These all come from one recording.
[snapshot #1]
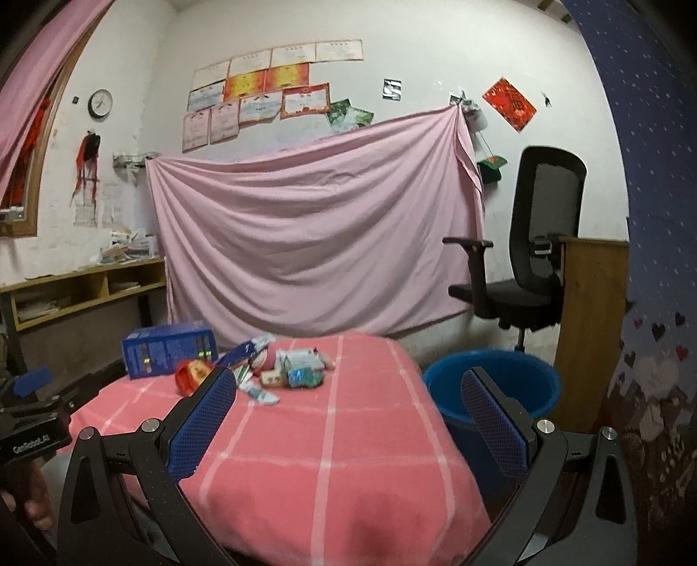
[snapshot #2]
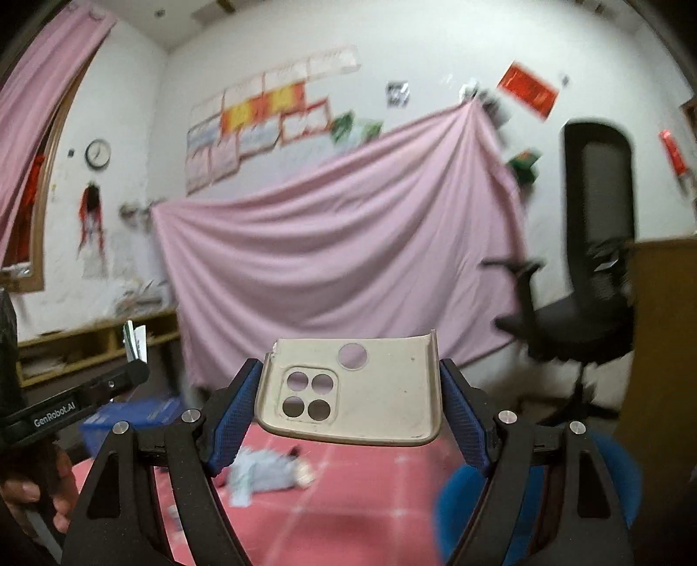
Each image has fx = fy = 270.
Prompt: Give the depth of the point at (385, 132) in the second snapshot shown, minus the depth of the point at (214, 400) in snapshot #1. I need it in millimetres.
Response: 1001

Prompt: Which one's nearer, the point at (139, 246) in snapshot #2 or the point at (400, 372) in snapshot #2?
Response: point at (400, 372) in snapshot #2

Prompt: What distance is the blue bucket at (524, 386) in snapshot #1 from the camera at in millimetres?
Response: 437

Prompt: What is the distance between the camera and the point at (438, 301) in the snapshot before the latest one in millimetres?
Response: 1347

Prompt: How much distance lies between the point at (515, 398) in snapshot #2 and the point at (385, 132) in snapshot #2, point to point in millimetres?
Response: 1358

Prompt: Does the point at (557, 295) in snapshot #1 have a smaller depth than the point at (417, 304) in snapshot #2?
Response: Yes.

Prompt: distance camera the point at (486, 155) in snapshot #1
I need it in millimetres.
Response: 1199

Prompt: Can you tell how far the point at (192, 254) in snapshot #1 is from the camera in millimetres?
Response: 1252

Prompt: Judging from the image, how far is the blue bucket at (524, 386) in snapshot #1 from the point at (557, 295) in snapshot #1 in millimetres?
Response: 415

